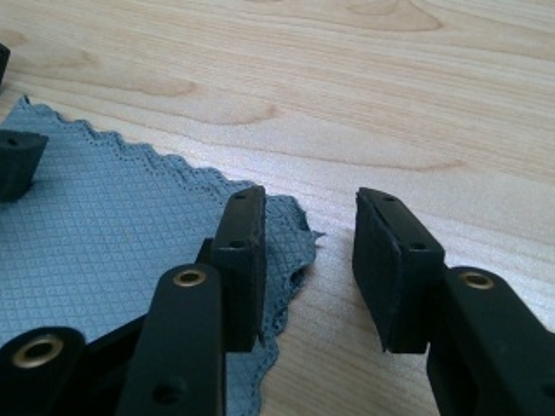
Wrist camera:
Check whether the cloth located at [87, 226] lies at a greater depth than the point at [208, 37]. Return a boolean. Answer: False
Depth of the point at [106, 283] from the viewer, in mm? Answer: Estimated at 113 mm.
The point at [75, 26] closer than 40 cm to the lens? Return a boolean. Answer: True
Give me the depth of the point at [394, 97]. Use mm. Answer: Approximately 135 mm.
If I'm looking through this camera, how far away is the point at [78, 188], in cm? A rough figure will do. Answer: Estimated at 13 cm.
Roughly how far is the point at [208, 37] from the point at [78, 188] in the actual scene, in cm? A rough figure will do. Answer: About 8 cm apart.
